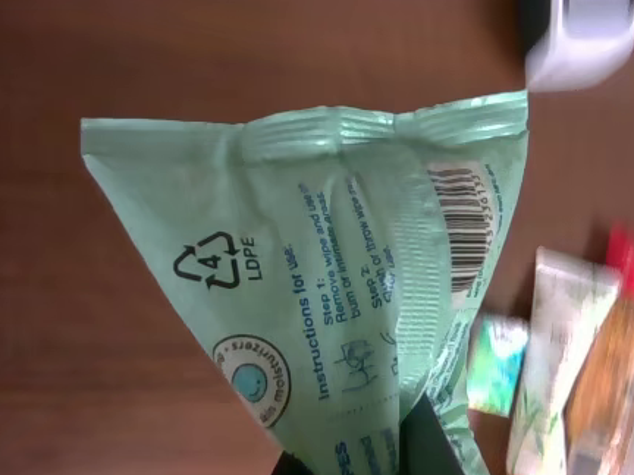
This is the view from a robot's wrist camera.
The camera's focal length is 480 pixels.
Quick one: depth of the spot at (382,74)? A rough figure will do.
From the viewpoint of this photo, the spot at (382,74) is 0.42 m away.
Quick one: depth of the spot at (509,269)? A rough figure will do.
From the viewpoint of this photo, the spot at (509,269) is 0.42 m away.
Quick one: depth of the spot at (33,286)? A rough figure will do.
From the viewpoint of this photo, the spot at (33,286) is 0.37 m away.
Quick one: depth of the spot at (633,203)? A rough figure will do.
From the viewpoint of this photo, the spot at (633,203) is 0.45 m away.
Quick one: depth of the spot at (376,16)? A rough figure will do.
From the viewpoint of this photo, the spot at (376,16) is 0.43 m away.
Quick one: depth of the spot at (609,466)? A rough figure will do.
From the viewpoint of this photo, the spot at (609,466) is 0.38 m away.
